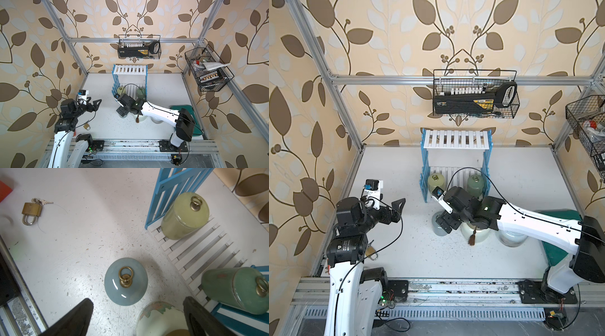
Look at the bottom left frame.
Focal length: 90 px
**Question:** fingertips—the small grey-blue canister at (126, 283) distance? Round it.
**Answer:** 0.07 metres

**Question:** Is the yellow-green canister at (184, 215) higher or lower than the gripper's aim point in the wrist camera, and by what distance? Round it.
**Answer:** up by 0.06 metres

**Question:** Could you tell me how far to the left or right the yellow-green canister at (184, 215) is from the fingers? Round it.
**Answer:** right by 0.09 metres

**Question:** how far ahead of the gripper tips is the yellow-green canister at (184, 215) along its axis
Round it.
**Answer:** 0.14 metres

